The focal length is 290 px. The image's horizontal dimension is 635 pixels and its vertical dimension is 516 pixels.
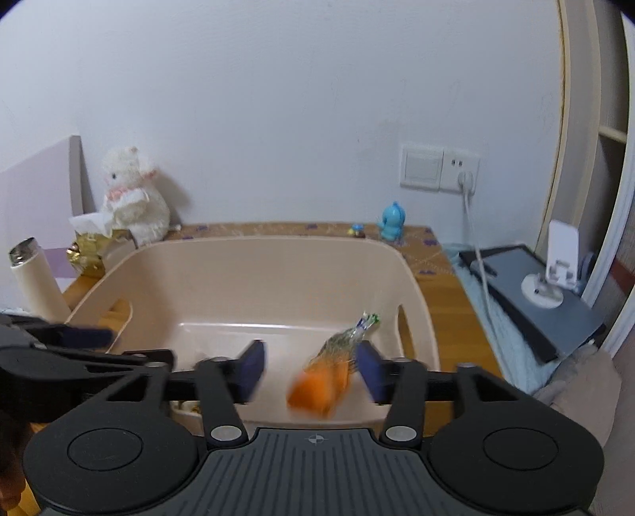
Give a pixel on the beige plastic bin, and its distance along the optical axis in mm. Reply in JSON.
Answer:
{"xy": [254, 254], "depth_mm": 313}

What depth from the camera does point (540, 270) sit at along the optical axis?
50.4 cm

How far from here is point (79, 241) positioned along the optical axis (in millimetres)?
471

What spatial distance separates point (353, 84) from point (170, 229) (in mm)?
510

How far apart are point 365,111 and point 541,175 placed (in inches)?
17.32

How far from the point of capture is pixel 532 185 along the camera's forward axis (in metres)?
0.527

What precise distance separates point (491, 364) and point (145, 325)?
1.350 ft

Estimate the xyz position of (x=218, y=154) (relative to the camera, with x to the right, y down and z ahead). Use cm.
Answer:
(-20.2, -25.9, 56.2)

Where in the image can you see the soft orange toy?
(318, 387)

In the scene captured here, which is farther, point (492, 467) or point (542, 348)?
point (542, 348)

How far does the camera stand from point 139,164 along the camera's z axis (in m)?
0.497

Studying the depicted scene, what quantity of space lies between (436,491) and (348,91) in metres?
0.588

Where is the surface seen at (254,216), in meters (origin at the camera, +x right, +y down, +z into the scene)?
(-0.131, -0.136, 0.639)

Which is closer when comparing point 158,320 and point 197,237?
point 158,320

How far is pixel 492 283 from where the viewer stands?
485 millimetres

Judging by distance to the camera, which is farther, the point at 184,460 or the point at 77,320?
the point at 77,320

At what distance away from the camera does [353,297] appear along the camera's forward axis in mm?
324

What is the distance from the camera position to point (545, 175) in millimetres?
506

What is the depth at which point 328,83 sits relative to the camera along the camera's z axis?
47.1 centimetres
